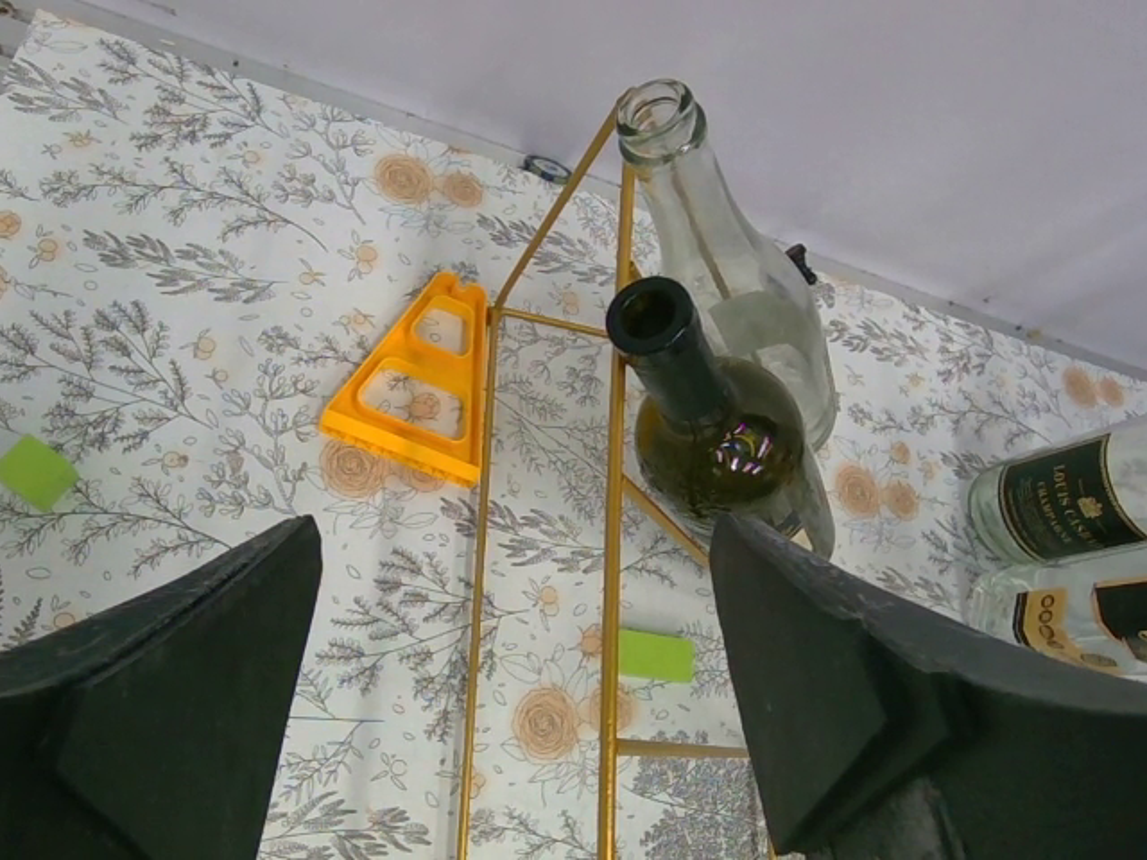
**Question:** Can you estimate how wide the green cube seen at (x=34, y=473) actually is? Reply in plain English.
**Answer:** To grasp the green cube seen at (x=34, y=473), the gripper must open about 0.031 metres.

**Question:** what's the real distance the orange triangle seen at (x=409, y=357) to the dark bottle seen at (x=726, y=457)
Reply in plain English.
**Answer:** The distance of the orange triangle seen at (x=409, y=357) from the dark bottle seen at (x=726, y=457) is about 0.222 metres.

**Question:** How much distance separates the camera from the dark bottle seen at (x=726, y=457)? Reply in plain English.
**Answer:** Measured from the camera, the dark bottle seen at (x=726, y=457) is 0.314 metres away.

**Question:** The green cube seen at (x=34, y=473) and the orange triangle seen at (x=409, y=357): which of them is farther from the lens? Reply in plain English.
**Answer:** Between the orange triangle seen at (x=409, y=357) and the green cube seen at (x=34, y=473), the one that lies farther from the camera is the orange triangle.

